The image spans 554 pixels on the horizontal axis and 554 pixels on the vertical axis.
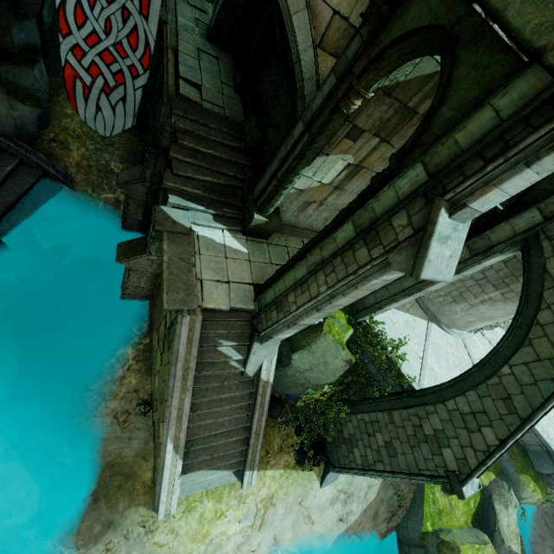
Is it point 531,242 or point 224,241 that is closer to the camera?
point 531,242

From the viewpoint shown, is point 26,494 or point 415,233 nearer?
point 415,233

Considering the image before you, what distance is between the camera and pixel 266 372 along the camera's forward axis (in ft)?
28.9

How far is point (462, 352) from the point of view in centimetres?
1298

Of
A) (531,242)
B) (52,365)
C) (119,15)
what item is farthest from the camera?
(52,365)

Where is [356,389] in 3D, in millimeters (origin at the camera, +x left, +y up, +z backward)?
(-3390, -4770, -11866)

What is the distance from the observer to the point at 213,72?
10768 millimetres

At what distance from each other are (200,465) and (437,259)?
8.62 meters

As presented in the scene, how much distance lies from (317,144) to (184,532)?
1119 centimetres

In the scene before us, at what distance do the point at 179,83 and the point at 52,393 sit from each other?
1100cm

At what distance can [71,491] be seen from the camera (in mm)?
8511

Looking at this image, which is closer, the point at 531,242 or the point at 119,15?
the point at 119,15

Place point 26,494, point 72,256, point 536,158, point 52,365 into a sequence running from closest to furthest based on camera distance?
point 536,158 < point 26,494 < point 52,365 < point 72,256

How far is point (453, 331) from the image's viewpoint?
1314 cm

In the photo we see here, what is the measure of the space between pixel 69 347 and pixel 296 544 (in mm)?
11162

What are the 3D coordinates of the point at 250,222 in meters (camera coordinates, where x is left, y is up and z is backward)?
(0.83, 1.70, -8.71)

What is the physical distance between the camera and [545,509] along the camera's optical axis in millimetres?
18358

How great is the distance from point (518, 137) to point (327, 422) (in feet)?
35.0

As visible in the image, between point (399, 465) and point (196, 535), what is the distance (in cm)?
633

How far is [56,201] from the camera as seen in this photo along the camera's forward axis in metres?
11.9

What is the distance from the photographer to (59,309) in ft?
34.4

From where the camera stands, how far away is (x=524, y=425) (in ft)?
19.5

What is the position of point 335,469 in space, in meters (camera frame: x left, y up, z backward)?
(-2.16, -7.18, -10.41)
